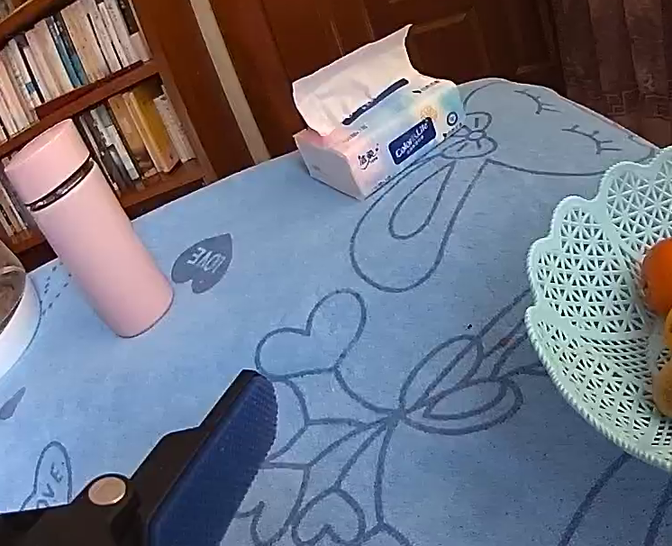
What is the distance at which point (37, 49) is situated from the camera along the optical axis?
1.135 meters

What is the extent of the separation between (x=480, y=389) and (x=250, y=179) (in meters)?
0.361

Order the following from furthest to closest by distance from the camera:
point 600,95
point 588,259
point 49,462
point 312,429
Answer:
point 600,95
point 49,462
point 312,429
point 588,259

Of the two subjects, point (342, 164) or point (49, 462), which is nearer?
point (49, 462)

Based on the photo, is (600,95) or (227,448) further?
(600,95)

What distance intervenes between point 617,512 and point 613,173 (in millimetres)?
171

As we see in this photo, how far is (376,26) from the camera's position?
47.60 inches

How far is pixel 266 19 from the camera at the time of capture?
1226 millimetres

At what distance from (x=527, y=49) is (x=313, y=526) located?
1.243 meters

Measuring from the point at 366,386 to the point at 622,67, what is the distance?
82.1 centimetres

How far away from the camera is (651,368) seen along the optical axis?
22.4 centimetres

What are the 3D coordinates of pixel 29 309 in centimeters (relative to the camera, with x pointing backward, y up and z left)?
(-48.9, -4.2, 30.8)

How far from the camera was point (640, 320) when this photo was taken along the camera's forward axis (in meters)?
0.244

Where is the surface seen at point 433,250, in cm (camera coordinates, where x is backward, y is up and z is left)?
(-35.5, 1.5, -6.3)

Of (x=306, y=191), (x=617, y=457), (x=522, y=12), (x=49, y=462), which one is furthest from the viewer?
(x=522, y=12)

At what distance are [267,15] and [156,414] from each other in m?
1.121

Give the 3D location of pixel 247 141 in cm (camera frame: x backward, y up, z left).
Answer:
(-141.7, 33.5, 24.1)

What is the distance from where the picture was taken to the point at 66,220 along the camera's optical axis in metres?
0.361

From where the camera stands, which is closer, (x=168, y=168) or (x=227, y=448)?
(x=227, y=448)

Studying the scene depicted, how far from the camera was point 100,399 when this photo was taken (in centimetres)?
37.1

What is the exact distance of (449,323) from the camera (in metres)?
0.302

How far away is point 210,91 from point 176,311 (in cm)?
97.4

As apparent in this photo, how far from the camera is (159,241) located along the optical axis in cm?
52.5
